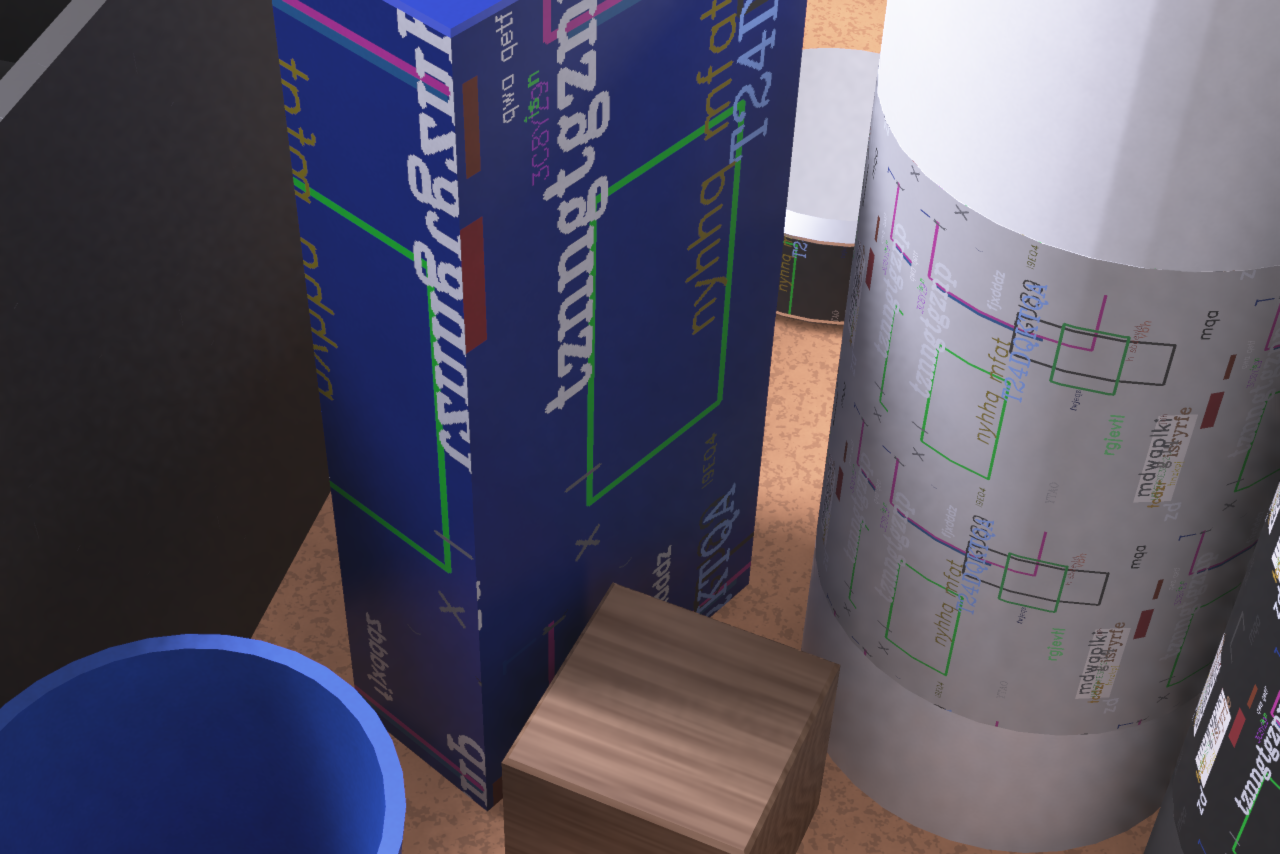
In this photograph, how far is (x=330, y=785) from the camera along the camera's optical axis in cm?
32.4

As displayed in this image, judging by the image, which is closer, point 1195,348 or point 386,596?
point 1195,348

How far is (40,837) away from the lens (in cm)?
31.9

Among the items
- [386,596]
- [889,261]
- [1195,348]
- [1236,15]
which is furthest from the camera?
[386,596]

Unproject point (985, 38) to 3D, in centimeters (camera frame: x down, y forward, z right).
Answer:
(-5.6, 28.5, 5.0)

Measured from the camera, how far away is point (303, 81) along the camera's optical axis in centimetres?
30.7

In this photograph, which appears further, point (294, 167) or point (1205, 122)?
point (294, 167)

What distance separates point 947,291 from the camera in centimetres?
31.7

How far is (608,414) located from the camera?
0.362m

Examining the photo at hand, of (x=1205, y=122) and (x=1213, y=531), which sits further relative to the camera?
(x=1213, y=531)

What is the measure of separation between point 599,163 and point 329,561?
16.8 centimetres

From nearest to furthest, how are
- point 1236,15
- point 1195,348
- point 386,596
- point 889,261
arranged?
point 1236,15
point 1195,348
point 889,261
point 386,596

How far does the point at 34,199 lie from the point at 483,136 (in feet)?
0.234

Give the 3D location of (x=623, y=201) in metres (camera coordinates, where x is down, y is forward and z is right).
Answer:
(-0.038, 0.330, -0.003)

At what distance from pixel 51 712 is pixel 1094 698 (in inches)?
7.35

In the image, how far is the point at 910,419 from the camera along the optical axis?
1.119 feet

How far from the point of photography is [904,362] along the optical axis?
0.336m

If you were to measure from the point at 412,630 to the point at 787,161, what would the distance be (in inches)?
4.57

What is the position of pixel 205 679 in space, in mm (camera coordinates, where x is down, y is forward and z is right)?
(41, 320, -71)

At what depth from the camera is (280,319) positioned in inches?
16.33

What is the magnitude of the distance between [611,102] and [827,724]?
138 mm

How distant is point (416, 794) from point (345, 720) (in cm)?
10.4

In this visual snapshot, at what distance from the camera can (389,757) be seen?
0.301 metres
